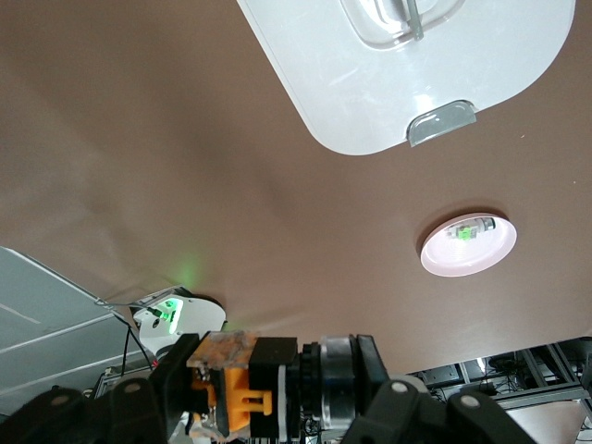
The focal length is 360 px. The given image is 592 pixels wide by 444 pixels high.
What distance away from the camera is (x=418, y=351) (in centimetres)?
108.6

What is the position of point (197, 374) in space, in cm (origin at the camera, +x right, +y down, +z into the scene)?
(-3.8, 5.5, 13.3)

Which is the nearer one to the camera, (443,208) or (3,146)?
(3,146)

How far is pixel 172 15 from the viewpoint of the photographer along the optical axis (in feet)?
1.333

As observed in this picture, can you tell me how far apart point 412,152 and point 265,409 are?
1.656ft

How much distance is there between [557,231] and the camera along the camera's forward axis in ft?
2.334

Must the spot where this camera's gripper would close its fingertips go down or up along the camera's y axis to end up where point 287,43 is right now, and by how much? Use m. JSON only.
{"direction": "up", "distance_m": 0.212}

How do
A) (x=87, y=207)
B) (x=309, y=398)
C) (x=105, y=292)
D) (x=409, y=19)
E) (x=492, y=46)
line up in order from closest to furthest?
(x=309, y=398) → (x=409, y=19) → (x=492, y=46) → (x=87, y=207) → (x=105, y=292)

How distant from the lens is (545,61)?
12.12 inches

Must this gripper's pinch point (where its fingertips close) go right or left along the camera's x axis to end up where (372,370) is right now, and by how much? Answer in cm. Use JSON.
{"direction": "right", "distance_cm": 3.6}

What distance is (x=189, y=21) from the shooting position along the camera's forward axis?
1.350ft

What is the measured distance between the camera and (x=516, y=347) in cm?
109.6

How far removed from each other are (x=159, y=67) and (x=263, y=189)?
234 millimetres

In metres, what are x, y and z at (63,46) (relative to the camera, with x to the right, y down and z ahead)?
(-0.282, -0.214, 0.425)

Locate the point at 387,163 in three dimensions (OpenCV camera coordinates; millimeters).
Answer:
(140, -100, 570)

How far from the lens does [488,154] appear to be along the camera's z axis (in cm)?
56.5

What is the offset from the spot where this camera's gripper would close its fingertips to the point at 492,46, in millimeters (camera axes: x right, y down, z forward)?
(173, -213, 134)

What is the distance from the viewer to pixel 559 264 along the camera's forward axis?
791mm

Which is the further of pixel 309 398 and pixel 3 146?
pixel 3 146

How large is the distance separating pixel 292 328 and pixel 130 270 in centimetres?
43.0

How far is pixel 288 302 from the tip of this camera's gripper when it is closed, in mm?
696

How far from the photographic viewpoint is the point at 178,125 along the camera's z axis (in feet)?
1.662

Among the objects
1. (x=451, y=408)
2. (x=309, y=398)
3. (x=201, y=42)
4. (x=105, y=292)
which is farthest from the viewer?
(x=105, y=292)

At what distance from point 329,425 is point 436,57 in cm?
29.7

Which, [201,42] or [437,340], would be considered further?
[437,340]

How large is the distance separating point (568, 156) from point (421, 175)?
0.782 feet

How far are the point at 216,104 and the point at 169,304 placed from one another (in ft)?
1.631
